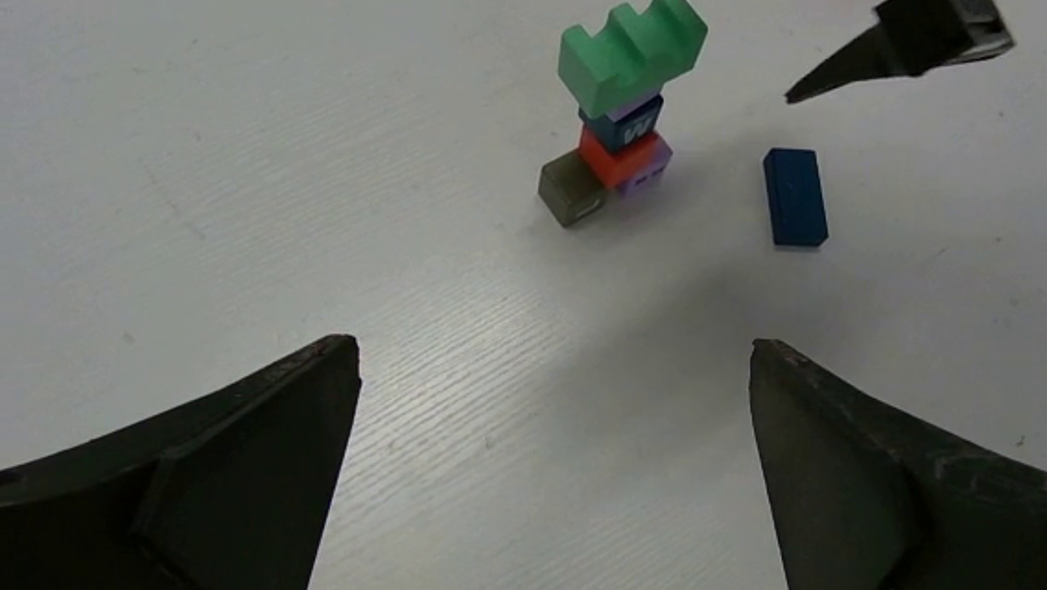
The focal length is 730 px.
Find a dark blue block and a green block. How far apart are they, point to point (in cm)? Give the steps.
Dark blue block: pixel (616, 135), depth ≈ 35.6 cm
Green block: pixel (649, 48), depth ≈ 31.0 cm
Difference across the image ≈ 3.1 cm
Depth difference = 35.6 - 31.0 = 4.6 cm
Straight-line distance = sqrt(difference across the image^2 + depth difference^2) = sqrt(3.1^2 + 4.6^2) = 5.5 cm
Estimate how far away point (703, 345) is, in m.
0.406
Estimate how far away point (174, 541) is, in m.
0.083
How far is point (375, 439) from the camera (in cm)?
36.5
